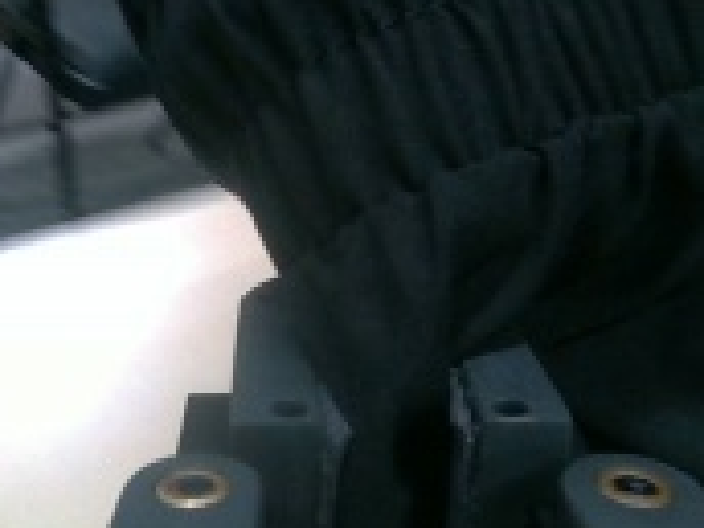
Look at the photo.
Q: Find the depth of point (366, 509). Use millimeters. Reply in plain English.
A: Close to 90 millimeters.
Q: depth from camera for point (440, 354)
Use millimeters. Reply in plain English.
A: Around 95 millimeters.
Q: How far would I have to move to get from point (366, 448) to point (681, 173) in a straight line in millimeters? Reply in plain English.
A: That's roughly 68 millimeters.
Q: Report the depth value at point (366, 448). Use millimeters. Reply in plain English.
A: Somewhere near 90 millimeters.
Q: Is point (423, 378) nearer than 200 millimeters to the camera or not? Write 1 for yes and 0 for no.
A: 1
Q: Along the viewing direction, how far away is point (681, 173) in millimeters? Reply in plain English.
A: It's 130 millimeters away.
